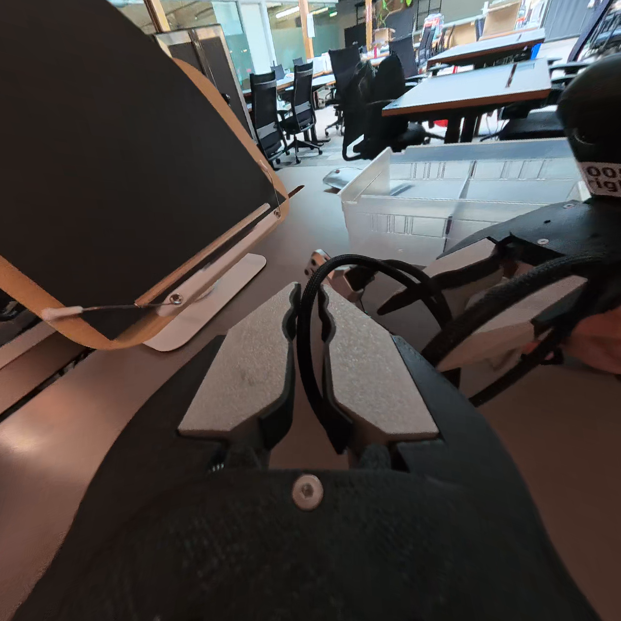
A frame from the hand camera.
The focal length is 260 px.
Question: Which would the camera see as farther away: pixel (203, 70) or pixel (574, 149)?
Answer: pixel (203, 70)

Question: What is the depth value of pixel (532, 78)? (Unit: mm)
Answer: 1349 mm

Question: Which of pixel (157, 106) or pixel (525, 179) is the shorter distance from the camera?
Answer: pixel (157, 106)

